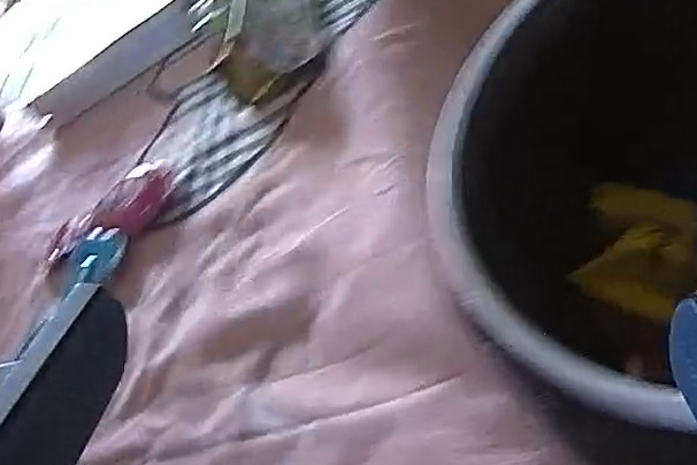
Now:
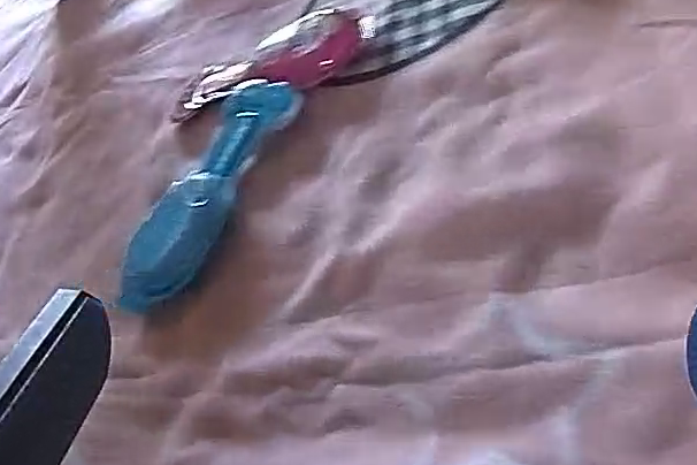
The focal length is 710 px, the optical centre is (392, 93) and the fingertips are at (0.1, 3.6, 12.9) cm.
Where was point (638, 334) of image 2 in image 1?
[330, 409]
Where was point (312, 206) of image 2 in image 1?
[131, 330]
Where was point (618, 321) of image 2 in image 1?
[316, 401]
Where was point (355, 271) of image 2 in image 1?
[153, 378]
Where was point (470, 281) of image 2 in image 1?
[226, 378]
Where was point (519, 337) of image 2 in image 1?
[254, 418]
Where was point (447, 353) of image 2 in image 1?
[209, 433]
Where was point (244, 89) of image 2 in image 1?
[88, 239]
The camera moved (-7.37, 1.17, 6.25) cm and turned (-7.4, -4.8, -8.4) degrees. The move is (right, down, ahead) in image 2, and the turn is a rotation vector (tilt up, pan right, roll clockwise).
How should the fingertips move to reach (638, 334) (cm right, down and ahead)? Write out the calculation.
In image 1: (330, 409)
Lens distortion: too large to triangulate
Depth by eye ≈ 15.4 cm
Right of the camera ≈ 5.8 cm
Down from the camera ≈ 5.7 cm
From the fingertips = (right, down, depth) - fingertips = (5.8, 5.7, 15.4) - (0.1, 3.6, 12.9) = (5.7, 2.1, 2.5) cm
Would closing now pinch that exact spot? no
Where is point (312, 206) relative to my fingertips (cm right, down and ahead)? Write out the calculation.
In image 1: (131, 330)
Lens distortion: too large to triangulate
Depth by eye ≈ 24.1 cm
Right of the camera = (x - centre x) × depth / focal length = (312 - 392) × 24.1 / 710 = -2.7 cm
Down from the camera = (y - centre y) × depth / focal length = (206 - 93) × 24.1 / 710 = 3.8 cm
From the fingertips = (right, down, depth) - fingertips = (-2.7, 3.8, 24.1) - (0.1, 3.6, 12.9) = (-2.8, 0.2, 11.2) cm
Would closing now pinch that exact spot? no
